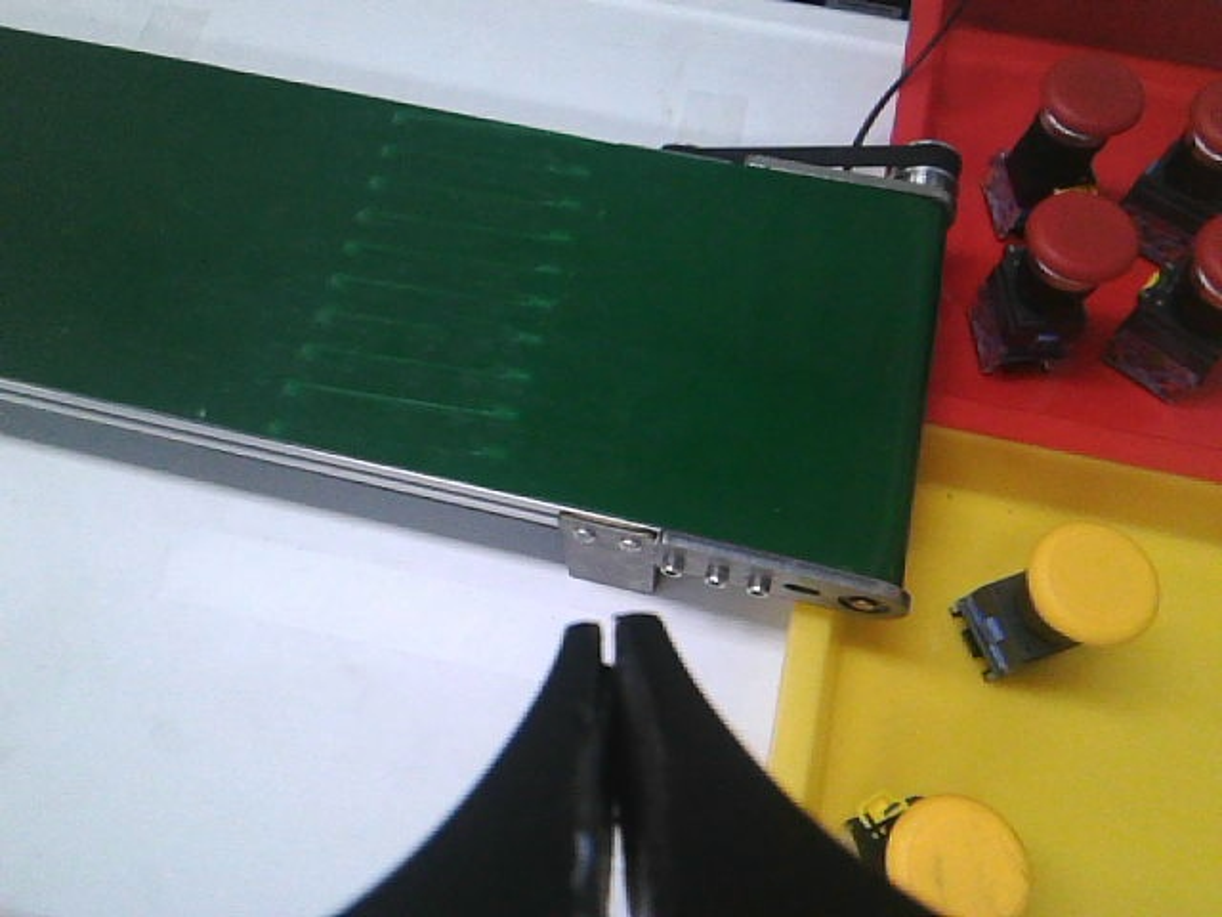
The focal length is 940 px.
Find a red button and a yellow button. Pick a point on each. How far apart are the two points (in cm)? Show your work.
Red button: pixel (1093, 94), depth ≈ 36.0 cm
Yellow button: pixel (1093, 583), depth ≈ 28.4 cm
Gap across the image ≈ 17.8 cm
Depth gap = 36.0 - 28.4 = 7.6 cm
Straight-line distance = √(gap across the image² + depth gap²) = √(17.8² + 7.6²) = 19.4 cm
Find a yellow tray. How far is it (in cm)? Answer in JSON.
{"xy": [1093, 746], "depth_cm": 33.7}
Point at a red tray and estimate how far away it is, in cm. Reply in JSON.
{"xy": [974, 96], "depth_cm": 45.9}
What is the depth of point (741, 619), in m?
0.361
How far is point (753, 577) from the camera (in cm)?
30.4
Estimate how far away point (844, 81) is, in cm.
46.5
